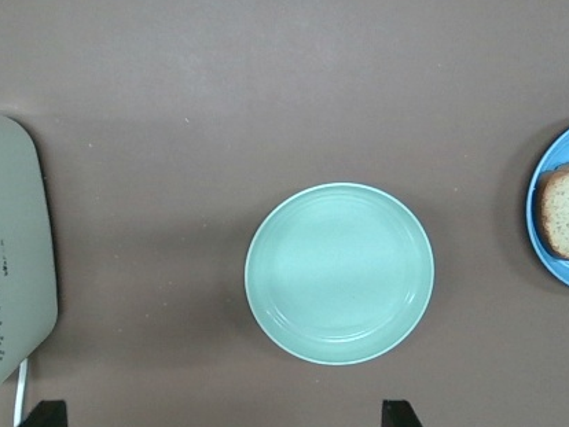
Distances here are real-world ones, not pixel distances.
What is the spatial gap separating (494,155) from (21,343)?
0.507 metres

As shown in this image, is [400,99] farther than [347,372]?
No

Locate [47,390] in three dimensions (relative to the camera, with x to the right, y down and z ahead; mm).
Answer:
(-270, 201, 591)

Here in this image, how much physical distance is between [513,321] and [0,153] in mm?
556

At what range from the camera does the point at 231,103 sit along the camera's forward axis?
0.551 m

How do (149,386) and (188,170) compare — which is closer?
(188,170)

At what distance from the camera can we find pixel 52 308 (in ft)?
1.790

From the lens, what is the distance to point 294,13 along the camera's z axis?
1.770 feet

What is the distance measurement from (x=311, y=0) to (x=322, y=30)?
32mm

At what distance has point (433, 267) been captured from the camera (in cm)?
56.7

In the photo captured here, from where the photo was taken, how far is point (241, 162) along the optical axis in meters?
0.562

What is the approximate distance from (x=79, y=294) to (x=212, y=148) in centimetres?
21.8

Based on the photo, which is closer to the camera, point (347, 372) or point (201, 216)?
point (201, 216)

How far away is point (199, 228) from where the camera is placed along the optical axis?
571 mm

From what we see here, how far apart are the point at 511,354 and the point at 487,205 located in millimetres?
176

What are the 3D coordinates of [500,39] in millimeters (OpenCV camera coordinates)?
(222, -180, 555)

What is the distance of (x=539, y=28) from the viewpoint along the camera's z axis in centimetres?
55.5

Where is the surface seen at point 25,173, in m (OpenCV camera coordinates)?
(-0.249, -0.038, 0.499)

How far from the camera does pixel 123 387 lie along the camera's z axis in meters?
0.595

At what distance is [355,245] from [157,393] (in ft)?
0.916

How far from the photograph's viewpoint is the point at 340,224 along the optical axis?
57.2 cm
